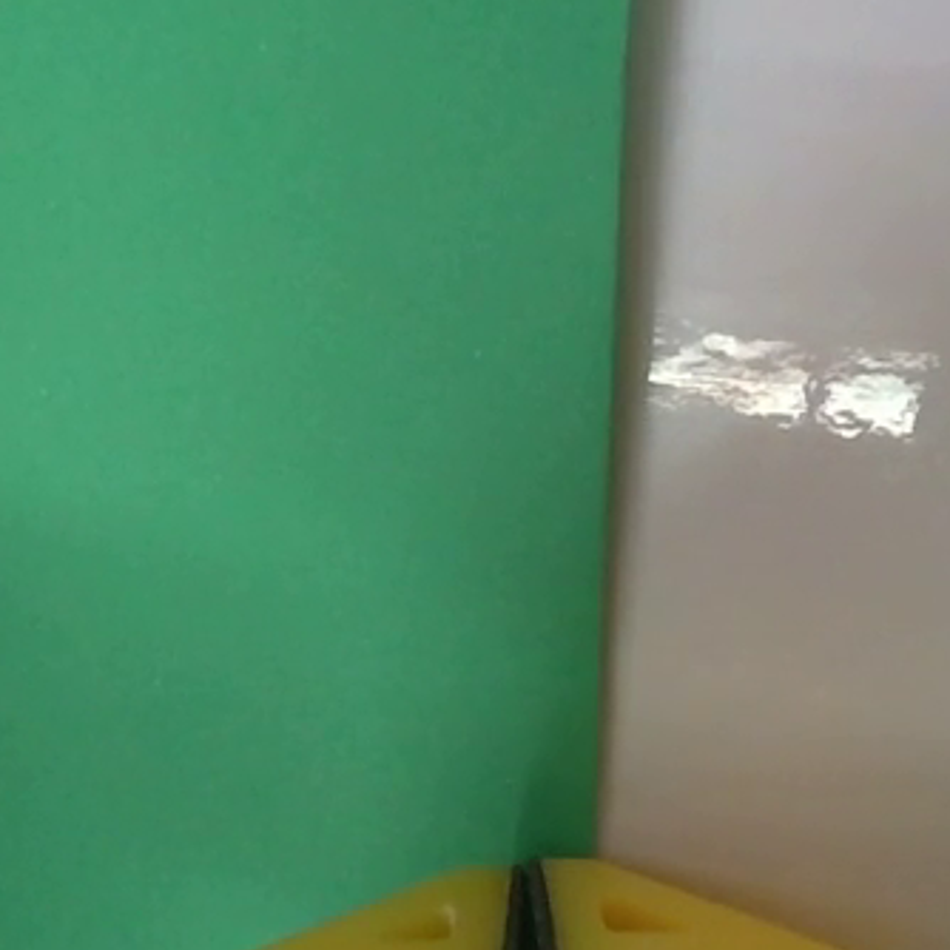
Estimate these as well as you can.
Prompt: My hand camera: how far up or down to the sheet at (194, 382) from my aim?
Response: up: 38 millimeters

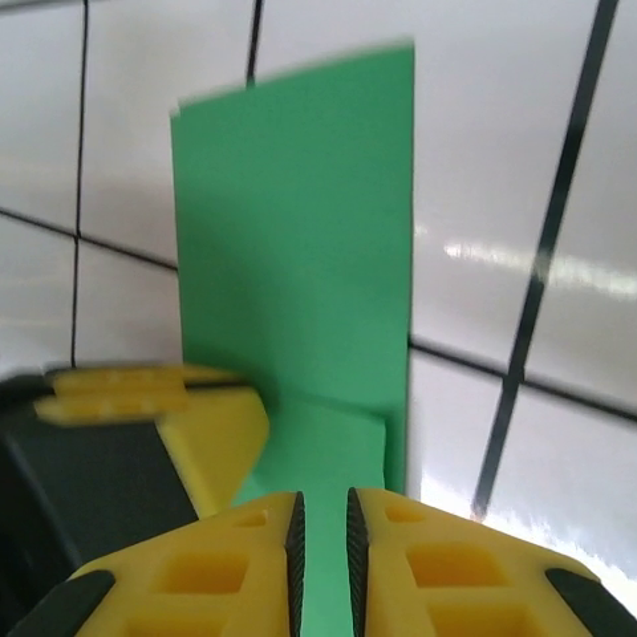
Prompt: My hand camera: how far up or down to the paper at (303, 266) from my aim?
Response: up: 17 millimeters

